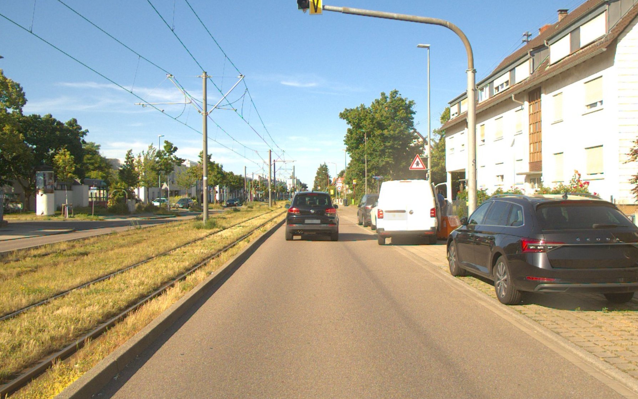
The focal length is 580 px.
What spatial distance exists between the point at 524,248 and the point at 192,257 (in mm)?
8756

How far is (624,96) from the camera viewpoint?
74.0 ft

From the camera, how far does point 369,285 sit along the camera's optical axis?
32.1ft

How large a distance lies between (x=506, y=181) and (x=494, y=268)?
93.6ft

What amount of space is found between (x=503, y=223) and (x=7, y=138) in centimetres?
4827

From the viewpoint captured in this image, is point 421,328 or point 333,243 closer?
point 421,328

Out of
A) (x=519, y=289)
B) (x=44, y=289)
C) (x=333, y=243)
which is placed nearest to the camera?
(x=519, y=289)

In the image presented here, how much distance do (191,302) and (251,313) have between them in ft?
3.31

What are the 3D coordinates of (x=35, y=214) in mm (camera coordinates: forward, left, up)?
(53241, 26102, -1269)

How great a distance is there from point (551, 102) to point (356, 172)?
133ft

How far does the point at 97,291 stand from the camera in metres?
9.14

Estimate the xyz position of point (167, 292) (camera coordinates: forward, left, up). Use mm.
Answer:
(9104, 2380, -1388)

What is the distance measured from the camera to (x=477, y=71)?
13168 millimetres

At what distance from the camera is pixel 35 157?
51.4 meters

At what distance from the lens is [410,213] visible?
1756 cm

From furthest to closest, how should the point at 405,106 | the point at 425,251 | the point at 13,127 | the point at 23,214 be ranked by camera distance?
the point at 405,106
the point at 23,214
the point at 13,127
the point at 425,251

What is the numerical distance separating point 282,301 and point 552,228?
377cm

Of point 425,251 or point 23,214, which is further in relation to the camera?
point 23,214

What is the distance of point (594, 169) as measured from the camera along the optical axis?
2479cm

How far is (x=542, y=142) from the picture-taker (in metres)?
29.7

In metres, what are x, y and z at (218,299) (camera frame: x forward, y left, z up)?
(8.42, 1.46, -1.39)

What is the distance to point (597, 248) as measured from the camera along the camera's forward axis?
7252 millimetres

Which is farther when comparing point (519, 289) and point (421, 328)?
point (519, 289)
